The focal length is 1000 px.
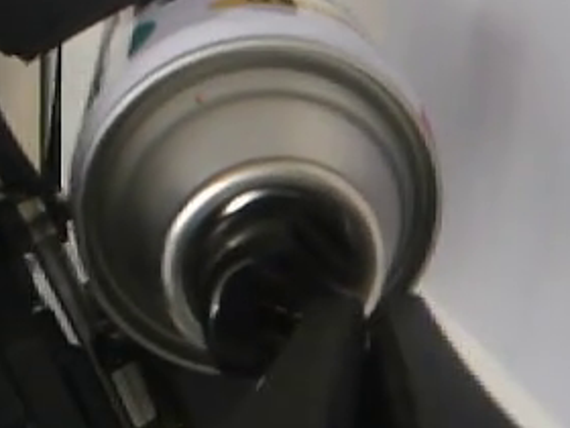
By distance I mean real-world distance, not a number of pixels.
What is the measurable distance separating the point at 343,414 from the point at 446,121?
176 mm

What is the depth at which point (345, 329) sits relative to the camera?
0.346ft

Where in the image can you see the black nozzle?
(257, 284)

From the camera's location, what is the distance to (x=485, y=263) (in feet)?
0.812

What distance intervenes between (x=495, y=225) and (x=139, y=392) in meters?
0.093

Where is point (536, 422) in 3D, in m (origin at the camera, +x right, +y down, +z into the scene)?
(0.058, 0.048, 0.234)

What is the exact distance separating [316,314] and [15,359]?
0.332ft

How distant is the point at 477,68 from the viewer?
0.792ft

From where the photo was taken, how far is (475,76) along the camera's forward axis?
24.3 cm

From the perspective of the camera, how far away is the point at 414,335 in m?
0.103

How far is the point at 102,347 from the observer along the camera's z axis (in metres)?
0.203

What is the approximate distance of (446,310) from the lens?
267 mm

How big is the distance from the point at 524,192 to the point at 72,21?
0.107 m

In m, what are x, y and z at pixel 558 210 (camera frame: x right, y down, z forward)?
(0.060, -0.001, 0.217)

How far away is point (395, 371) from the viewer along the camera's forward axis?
0.096 metres
